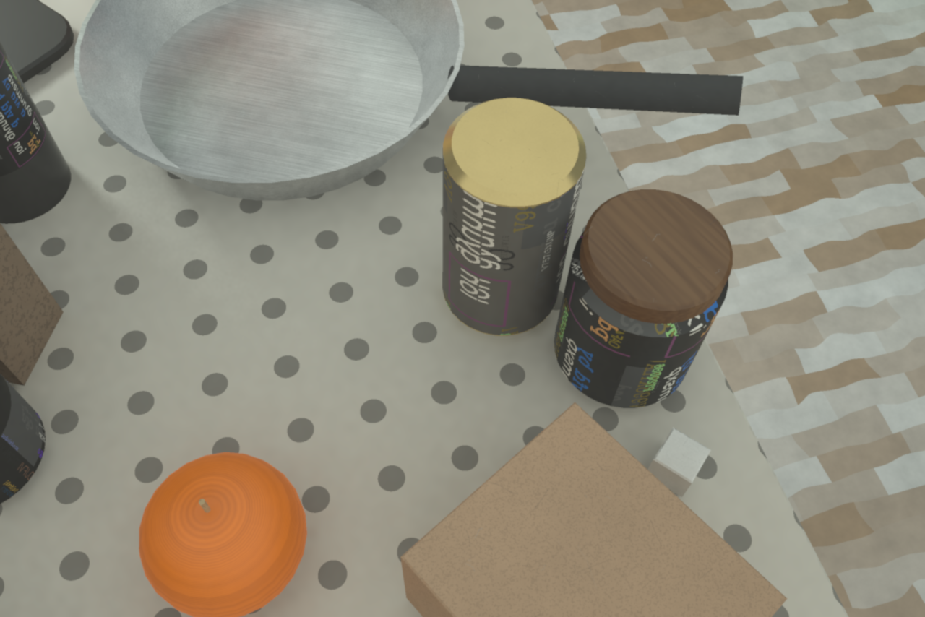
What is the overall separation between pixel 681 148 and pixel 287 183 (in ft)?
4.049

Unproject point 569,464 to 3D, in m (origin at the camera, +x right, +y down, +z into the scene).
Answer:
(0.046, 0.066, 0.367)

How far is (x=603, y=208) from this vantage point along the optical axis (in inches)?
15.81

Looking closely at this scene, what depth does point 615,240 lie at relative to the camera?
392mm

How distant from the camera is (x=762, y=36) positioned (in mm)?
1756

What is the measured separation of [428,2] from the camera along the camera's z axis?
0.579 m

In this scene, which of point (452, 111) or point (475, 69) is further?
point (452, 111)

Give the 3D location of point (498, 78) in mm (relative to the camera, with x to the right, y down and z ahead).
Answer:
(21, -138, 519)

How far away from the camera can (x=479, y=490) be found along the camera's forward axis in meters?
0.360

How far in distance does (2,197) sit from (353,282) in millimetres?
206

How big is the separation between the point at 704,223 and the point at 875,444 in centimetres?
105.1

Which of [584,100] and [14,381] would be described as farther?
[584,100]

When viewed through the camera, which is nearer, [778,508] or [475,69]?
[778,508]

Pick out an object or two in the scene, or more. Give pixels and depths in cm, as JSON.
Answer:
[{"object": "pan", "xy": [315, 87], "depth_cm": 57.3}, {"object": "can", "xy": [508, 212], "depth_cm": 38.3}]

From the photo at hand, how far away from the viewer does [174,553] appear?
1.156 feet

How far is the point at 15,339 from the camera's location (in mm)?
442

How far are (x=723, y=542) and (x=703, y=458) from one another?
0.075 m

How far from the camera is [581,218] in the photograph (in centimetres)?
52.5
